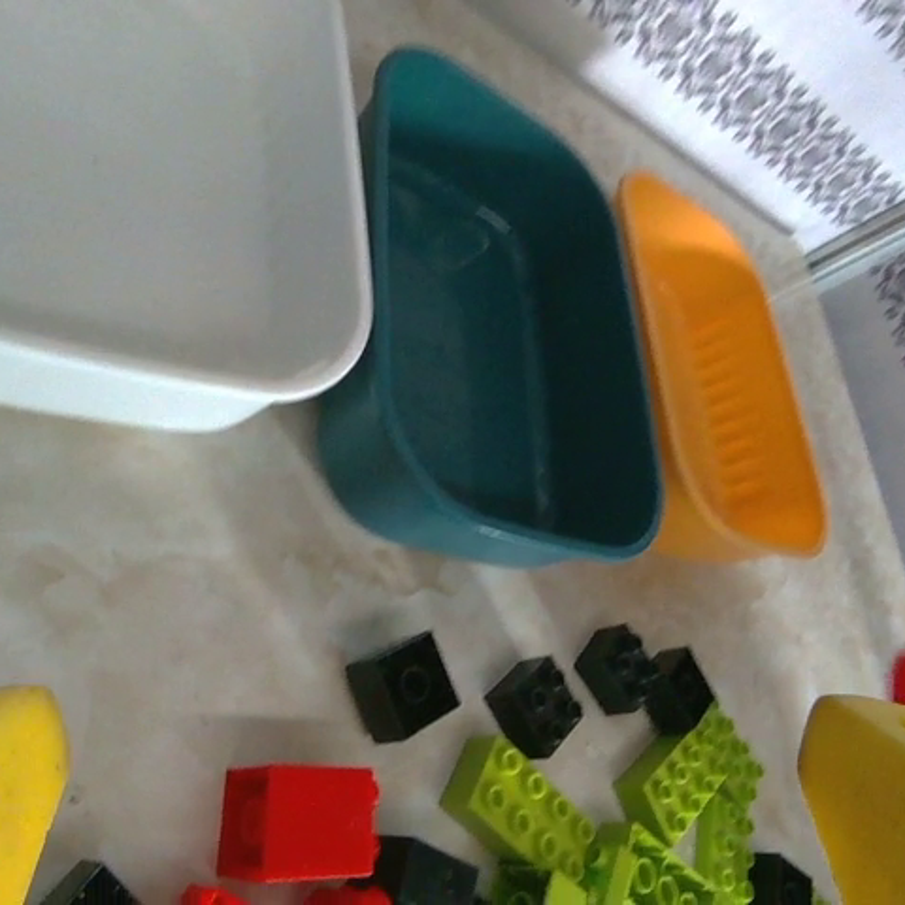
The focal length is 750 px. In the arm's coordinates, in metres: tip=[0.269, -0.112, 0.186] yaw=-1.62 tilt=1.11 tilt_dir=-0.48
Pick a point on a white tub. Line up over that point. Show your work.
White tub: pixel (102, 202)
Going straight down, the gripper lands at: (48, 798)
Offset right in the picture ~ -0.032 m (as if seen from straight overhead; perspective puts the point's pixel right of the landing spot)
Offset up in the picture ~ 0.209 m
Picture right, in the arm's axes = (cos(yaw), sin(yaw)) = (cos(-1.62), sin(-1.62)) = (-0.049, -0.999)
Picture up, in the arm's axes = (-sin(yaw), cos(yaw)) = (0.999, -0.049)
Move = offset right * picture right + offset up * picture up = -0.032 * (-0.049, -0.999) + 0.209 * (0.999, -0.049) = (0.210, 0.022) m
Goal = tip + move = (0.269, -0.112) + (0.210, 0.022) = (0.479, -0.090) m
Length of the move = sqrt(0.210**2 + 0.022**2) = 0.211 m
Lined up to begin with (within 0.02 m)? 0.211 >= 0.02, so no
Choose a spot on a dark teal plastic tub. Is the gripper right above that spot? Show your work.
Dark teal plastic tub: pixel (487, 432)
Going straight down, the gripper lands at: (48, 798)
Offset right in the picture ~ 0.168 m
Offset up in the picture ~ 0.179 m
Picture right, in the arm's axes = (cos(yaw), sin(yaw)) = (cos(-1.62), sin(-1.62)) = (-0.049, -0.999)
Picture up, in the arm's axes = (-sin(yaw), cos(yaw)) = (0.999, -0.049)
Move = offset right * picture right + offset up * picture up = 0.168 * (-0.049, -0.999) + 0.179 * (0.999, -0.049) = (0.171, -0.177) m
Goal = tip + move = (0.269, -0.112) + (0.171, -0.177) = (0.440, -0.289) m
Length of the move = sqrt(0.171**2 + (-0.177)**2) = 0.246 m
Lined up (within 0.02 m)? 0.246 >= 0.02, so no
